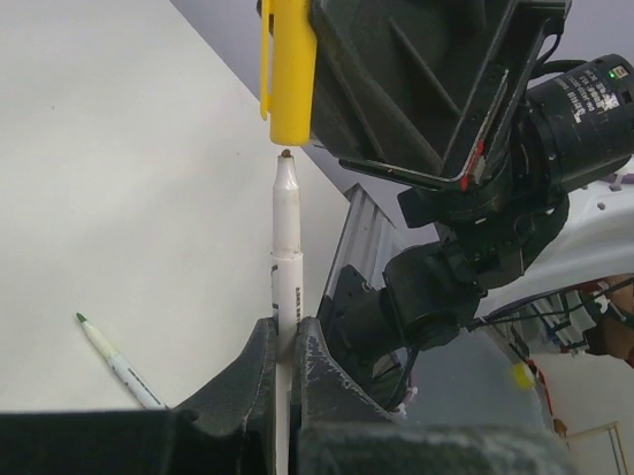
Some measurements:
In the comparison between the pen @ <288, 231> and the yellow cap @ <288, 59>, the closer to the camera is the yellow cap.
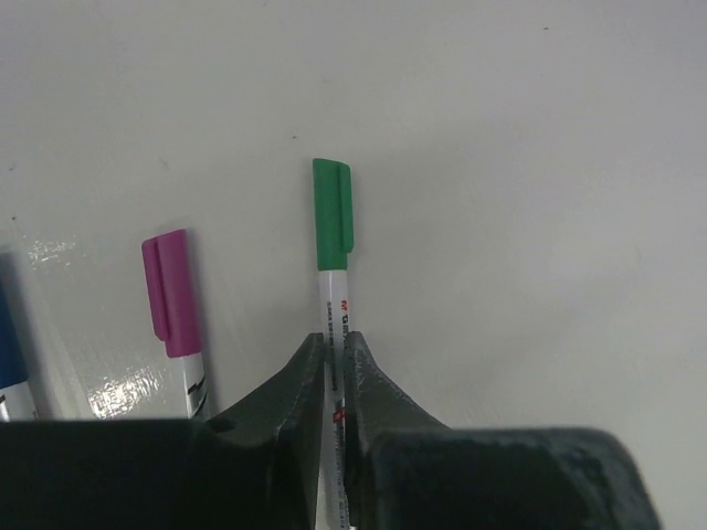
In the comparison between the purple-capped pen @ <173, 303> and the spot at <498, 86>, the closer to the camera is the purple-capped pen @ <173, 303>.
